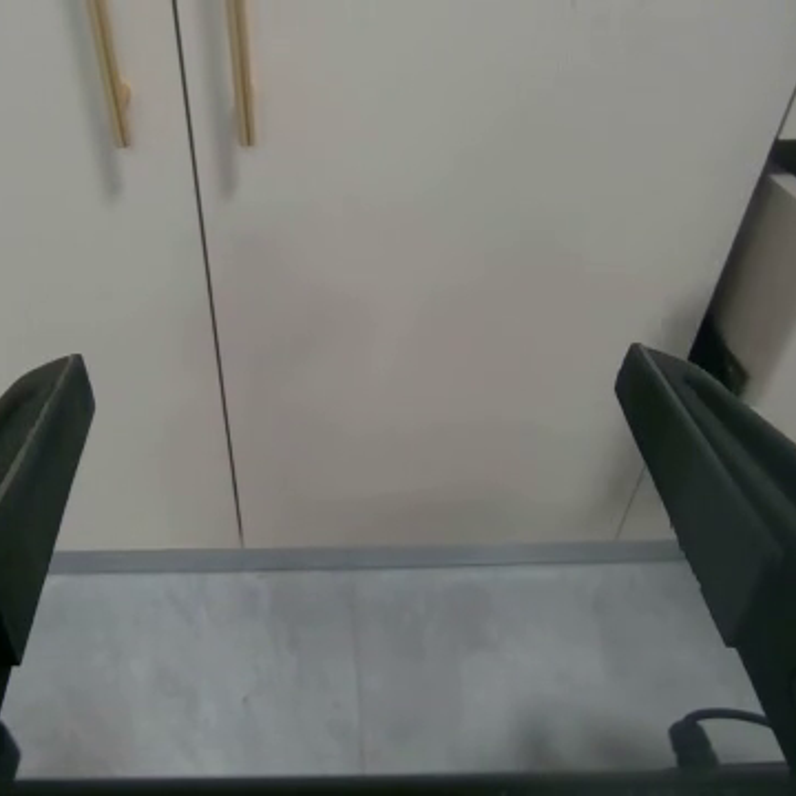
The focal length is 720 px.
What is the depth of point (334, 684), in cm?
75.9
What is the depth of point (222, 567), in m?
0.85
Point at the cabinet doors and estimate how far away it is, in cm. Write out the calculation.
Position in the image: (441, 264)
Edge pixels: (217, 273), (717, 273)
Size in pixels = 717 - 217 = 500 px
True size ≈ 38.8 cm
Depth = focal length · true size / size in pixels = 720 · 38.8 / 500 = 55.9 cm
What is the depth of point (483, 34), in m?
0.44
